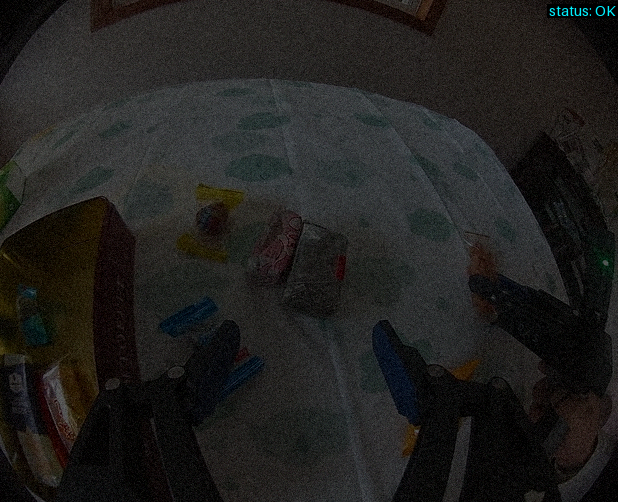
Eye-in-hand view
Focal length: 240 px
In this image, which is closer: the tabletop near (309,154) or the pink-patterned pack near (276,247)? the pink-patterned pack
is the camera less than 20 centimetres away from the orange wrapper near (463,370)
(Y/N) Y
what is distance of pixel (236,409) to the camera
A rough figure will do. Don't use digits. thirteen centimetres
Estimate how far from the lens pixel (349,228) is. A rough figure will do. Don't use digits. twenty-one centimetres
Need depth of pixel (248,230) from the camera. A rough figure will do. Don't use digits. nineteen centimetres
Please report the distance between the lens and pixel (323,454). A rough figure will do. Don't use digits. twelve centimetres
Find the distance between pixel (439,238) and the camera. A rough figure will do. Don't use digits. twenty-three centimetres
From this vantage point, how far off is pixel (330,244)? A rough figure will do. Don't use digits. sixteen centimetres
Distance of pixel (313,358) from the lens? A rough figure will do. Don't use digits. fifteen centimetres
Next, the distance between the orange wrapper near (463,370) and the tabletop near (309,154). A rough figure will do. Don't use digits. twenty-six centimetres
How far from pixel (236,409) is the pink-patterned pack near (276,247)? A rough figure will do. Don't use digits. eleven centimetres
